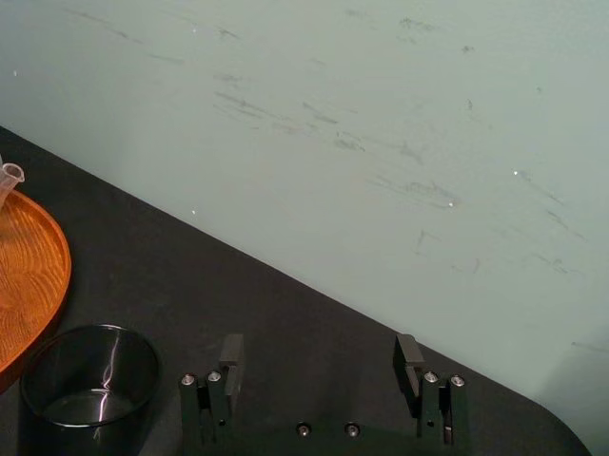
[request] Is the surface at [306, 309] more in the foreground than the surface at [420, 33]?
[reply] No.
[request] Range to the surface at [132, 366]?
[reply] 233 mm.
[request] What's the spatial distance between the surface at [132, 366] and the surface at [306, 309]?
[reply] 202 mm.
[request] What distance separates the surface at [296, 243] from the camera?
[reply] 440 mm.
